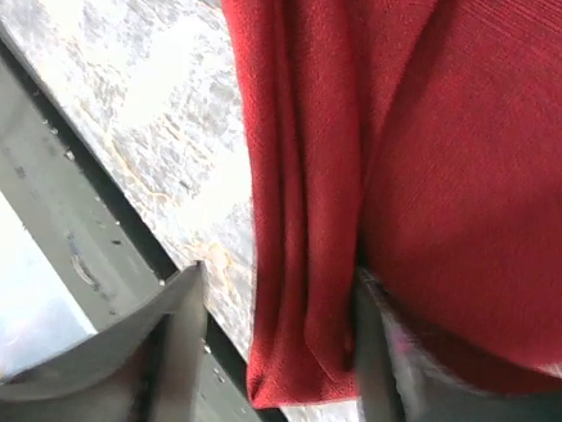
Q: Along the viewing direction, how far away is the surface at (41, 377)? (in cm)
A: It's 7cm away.
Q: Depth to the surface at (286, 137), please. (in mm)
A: 135mm or so.
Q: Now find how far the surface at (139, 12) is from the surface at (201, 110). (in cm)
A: It's about 5cm.
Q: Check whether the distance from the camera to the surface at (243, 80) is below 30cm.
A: Yes
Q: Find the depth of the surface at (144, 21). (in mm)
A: Around 203mm.
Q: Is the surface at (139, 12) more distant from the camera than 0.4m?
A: No
